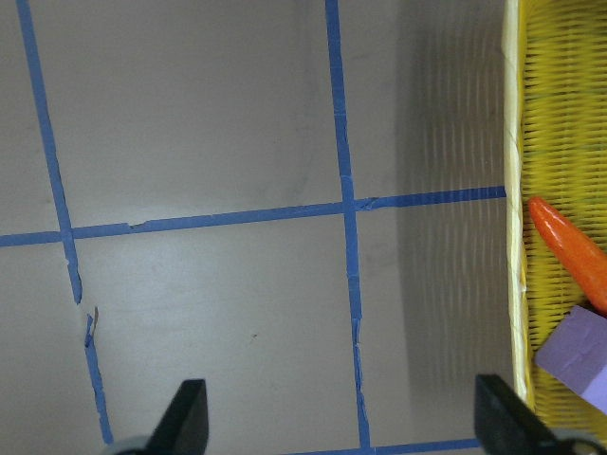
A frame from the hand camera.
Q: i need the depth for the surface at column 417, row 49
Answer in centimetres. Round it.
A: 34 centimetres.
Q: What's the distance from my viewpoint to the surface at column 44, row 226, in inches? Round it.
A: 15 inches.
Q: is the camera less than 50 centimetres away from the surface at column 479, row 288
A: Yep.
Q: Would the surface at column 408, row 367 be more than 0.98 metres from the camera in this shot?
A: Nope.
